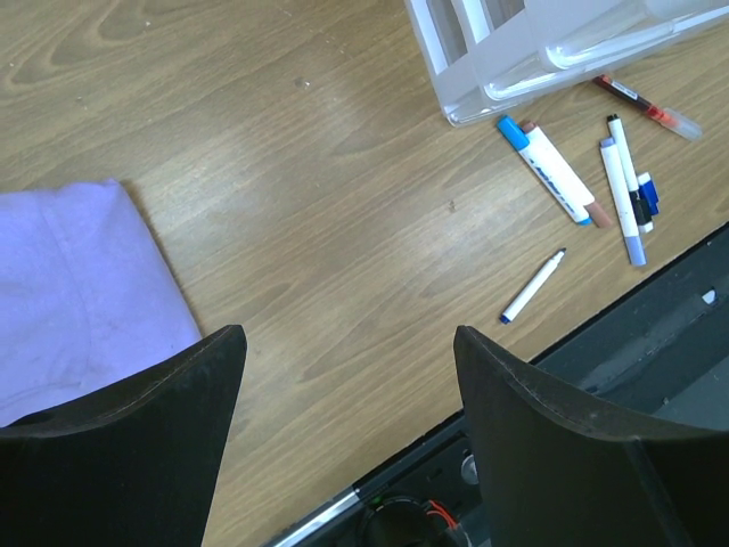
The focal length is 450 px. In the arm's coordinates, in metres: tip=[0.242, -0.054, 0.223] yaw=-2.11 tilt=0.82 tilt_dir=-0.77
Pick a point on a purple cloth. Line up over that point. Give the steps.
Purple cloth: at (95, 310)
Spot straight below the gripper: (297, 280)
Gap right in the picture ≈ -0.134 m
Gap up in the picture ≈ -0.013 m
Picture right, in the arm's axes = (cos(yaw), sin(yaw)) = (cos(-2.11), sin(-2.11)) = (-0.513, -0.858)
Picture up, in the arm's axes = (-sin(yaw), cos(yaw)) = (0.858, -0.513)
Move = gap right · picture right + gap up · picture up = -0.134 · (-0.513, -0.858) + (-0.013) · (0.858, -0.513) = (0.058, 0.122) m
Goal = tip + move = (0.242, -0.054) + (0.058, 0.122) = (0.300, 0.068) m
Length of the move = √(0.058² + 0.122²) = 0.135 m
Lined up before the move (within 0.02 m)? 0.135 ≥ 0.02, so no
